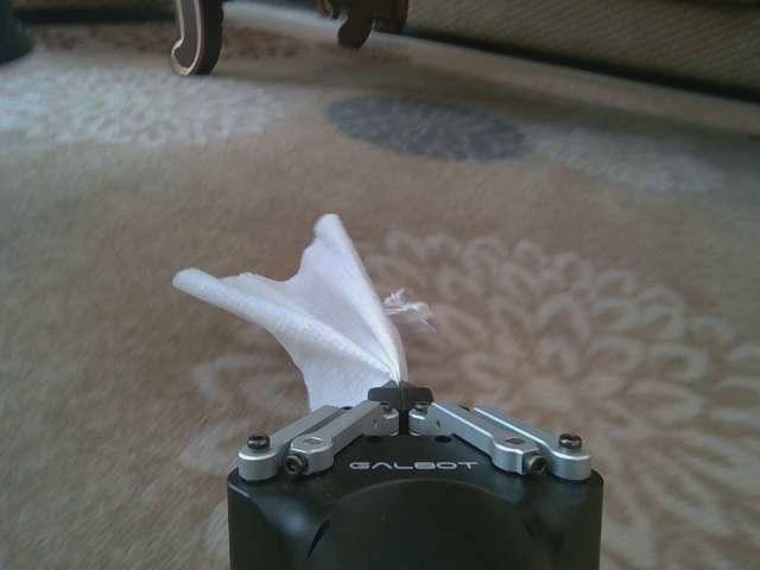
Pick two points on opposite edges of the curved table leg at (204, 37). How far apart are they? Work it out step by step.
True size ≈ 7.9 cm
Edge pixels: (178, 36), (221, 39)
Size in pixels = √((221 - 178)² + (39 - 36)²) = 43 px
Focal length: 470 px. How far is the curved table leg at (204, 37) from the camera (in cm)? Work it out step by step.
Distance = focal length · true size / size in pixels = 470 · 7.9 / 43 = 86.3 cm
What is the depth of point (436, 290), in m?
0.396
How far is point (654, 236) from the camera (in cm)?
54.3
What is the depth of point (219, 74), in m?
0.955
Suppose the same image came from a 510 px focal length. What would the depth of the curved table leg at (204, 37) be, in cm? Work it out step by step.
Distance = focal length · true size / size in pixels = 510 · 7.9 / 43 = 93.7 cm
